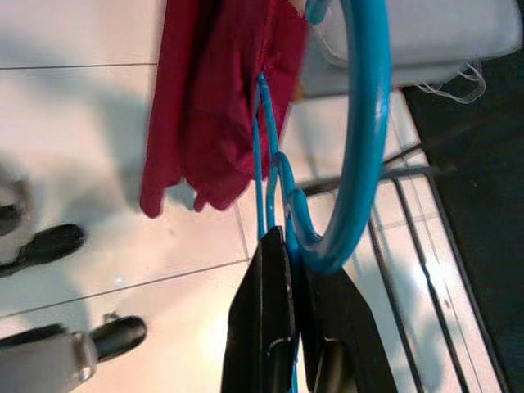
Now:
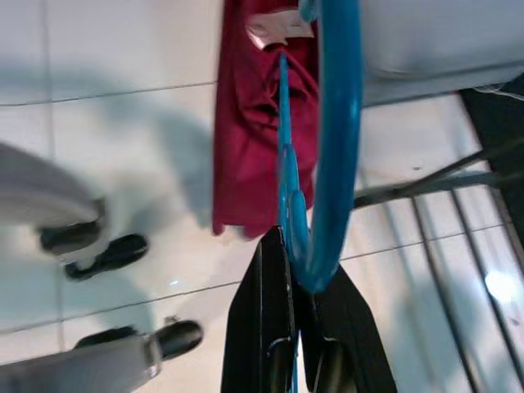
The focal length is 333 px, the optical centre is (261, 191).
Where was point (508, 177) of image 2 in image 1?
[444, 171]
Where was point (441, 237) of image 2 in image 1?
[386, 227]
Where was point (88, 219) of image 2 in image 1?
[6, 202]
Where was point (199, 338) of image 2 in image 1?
[142, 336]
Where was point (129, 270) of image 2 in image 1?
[62, 264]
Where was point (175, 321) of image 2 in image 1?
[116, 318]
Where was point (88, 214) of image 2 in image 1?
[6, 197]
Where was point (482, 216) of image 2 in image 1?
[422, 208]
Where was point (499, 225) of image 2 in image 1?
[437, 216]
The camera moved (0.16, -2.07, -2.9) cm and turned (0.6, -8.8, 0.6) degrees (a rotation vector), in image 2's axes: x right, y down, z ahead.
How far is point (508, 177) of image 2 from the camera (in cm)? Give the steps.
In image 1: (444, 171)
Lens distortion: small
Without the rotation = (444, 171) rotated by (-0.6, 8.8, -0.6) degrees = (517, 170)
Parallax in x = 517 − 508 = 9 px, too small to triangulate
Estimated depth ≈ 88.7 cm
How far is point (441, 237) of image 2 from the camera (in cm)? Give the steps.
In image 1: (386, 227)
Lens distortion: small
Without the rotation = (386, 227) rotated by (-0.6, 8.8, -0.6) degrees = (449, 232)
Parallax in x = 449 − 441 = 8 px, too small to triangulate
Estimated depth ≈ 92.9 cm
